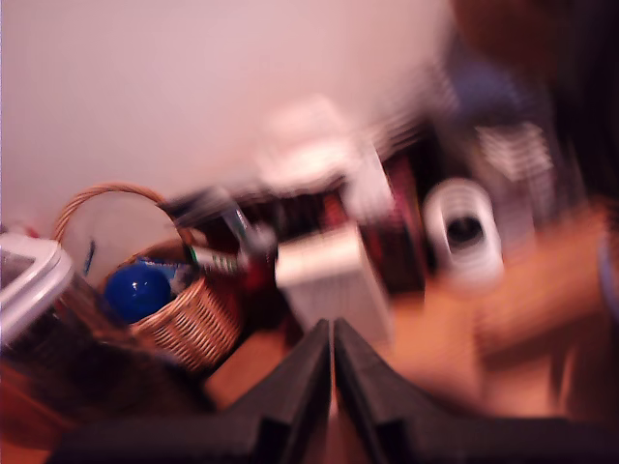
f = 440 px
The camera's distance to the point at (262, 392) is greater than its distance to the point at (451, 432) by 34 mm.
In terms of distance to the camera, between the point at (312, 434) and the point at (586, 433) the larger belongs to the point at (312, 434).
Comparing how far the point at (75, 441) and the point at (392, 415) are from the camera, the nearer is the point at (75, 441).
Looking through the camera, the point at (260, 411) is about 81 mm away.
